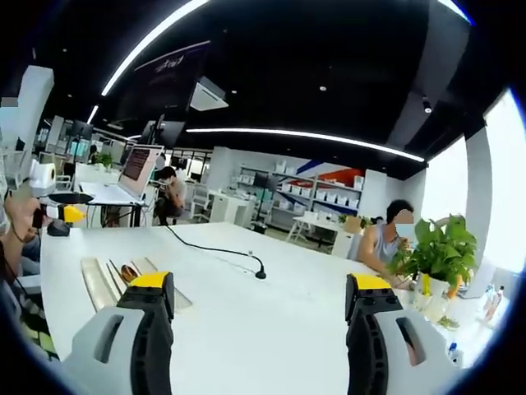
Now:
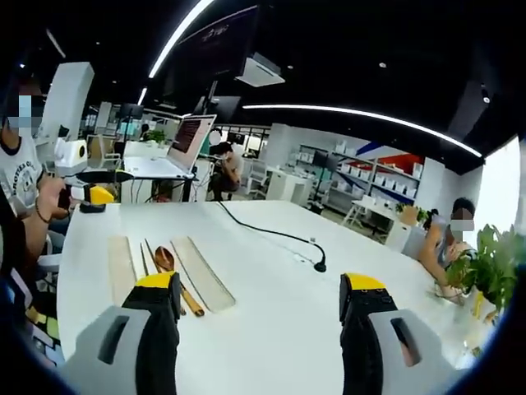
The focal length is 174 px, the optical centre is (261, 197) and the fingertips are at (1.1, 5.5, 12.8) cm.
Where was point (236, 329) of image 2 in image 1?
[199, 328]
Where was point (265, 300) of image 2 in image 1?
[217, 304]
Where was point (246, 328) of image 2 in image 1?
[207, 327]
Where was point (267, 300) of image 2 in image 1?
[219, 304]
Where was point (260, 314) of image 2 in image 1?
[216, 315]
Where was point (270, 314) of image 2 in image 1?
[224, 314]
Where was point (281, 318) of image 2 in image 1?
[233, 316]
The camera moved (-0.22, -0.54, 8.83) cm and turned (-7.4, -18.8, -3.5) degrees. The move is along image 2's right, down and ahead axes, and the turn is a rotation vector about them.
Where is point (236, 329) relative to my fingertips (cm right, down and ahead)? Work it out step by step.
Same point in image 1: (199, 328)
Lens distortion: noticeable, but triangulation still works here
Without the rotation = (199, 328) rotated by (7.4, 18.8, 3.5) degrees = (255, 287)
Disparity in y = 287 - 329 = -42 px
Pixels from centre = 287 - 197 = 90 px
Depth = (focal length * move down - pixels from centre * move ahead) / disparity = (174 * (-0.54) - 90 * 8.83) / (-42) = (-93.96 - 794.7) / (-42) = -888.66 / (-42) = 21.2 cm
Right of the camera ≈ -3.9 cm
Down from the camera ≈ 20.7 cm
From the fingertips = (right, down, depth) - fingertips = (-3.9, 20.7, 21.2) - (1.1, 5.5, 12.8) = (-5.0, 15.2, 8.4) cm
Between the fingers? no
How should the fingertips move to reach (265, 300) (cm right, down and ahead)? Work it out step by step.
Same point in image 1: (217, 304)
Lens distortion: too large to triangulate
Depth by eye ≈ 28.8 cm
Right of the camera ≈ 0.7 cm
Down from the camera ≈ 19.6 cm
From the fingertips = (right, down, depth) - fingertips = (0.7, 19.6, 28.8) - (1.1, 5.5, 12.8) = (-0.4, 14.1, 16.0) cm
Between the fingers? no
